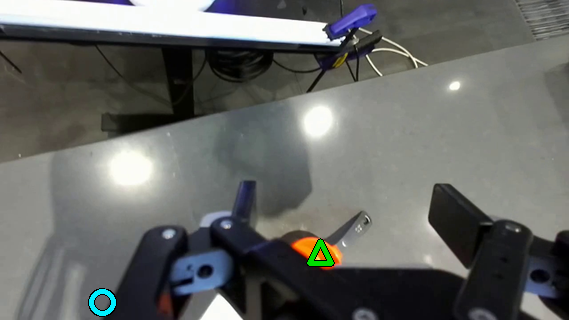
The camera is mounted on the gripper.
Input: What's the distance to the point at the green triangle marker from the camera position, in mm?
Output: 350
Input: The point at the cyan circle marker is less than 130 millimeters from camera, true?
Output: no
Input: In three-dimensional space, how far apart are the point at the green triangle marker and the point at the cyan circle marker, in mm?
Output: 227
